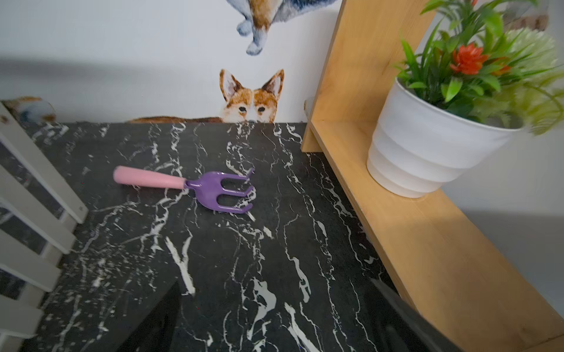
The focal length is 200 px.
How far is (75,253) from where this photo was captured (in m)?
0.238

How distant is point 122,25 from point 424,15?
493 mm

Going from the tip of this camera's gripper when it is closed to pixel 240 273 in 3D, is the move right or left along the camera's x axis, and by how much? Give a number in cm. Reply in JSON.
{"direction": "left", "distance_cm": 4.2}

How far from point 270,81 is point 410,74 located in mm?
304

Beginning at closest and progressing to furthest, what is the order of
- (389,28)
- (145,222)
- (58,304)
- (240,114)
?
(58,304)
(145,222)
(389,28)
(240,114)

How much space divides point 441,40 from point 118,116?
1.821ft

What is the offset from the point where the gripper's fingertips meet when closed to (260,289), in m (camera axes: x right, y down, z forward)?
(-0.017, 0.076, 0.146)

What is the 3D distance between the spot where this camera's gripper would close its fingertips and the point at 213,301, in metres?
0.169

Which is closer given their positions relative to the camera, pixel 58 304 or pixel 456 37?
pixel 456 37

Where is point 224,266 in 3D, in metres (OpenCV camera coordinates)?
(-0.063, 0.105, 0.253)

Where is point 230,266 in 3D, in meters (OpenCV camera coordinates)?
(-0.055, 0.105, 0.254)

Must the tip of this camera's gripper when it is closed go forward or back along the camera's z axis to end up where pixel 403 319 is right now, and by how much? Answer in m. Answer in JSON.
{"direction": "back", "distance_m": 0.021}

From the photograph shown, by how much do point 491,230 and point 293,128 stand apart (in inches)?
14.63

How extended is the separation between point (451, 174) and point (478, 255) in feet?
0.299

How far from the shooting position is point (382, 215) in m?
0.245

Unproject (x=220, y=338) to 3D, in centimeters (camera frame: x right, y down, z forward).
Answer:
(-5.5, 15.6, 20.5)

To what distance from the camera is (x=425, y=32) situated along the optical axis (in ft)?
1.032

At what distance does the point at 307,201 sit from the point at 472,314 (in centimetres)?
21.7

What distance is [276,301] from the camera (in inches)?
9.26

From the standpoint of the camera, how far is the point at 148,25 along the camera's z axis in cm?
34.6

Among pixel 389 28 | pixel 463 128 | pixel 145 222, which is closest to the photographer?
pixel 463 128

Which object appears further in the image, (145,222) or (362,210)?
(145,222)

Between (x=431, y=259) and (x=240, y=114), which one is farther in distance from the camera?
(x=240, y=114)

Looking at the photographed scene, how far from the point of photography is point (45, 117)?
0.401 m

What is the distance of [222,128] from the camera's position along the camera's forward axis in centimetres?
44.5

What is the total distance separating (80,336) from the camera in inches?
7.52

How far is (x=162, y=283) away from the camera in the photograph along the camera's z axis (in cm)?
23.0
